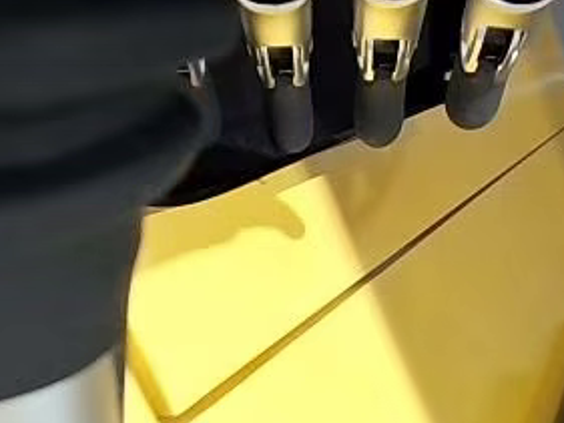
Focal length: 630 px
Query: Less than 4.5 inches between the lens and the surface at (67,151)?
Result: Yes.
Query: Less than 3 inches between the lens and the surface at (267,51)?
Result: No.
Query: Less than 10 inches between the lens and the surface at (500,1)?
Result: Yes.
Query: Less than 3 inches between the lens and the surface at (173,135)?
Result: Yes.
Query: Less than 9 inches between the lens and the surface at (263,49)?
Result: Yes.
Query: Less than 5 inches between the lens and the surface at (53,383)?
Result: Yes.
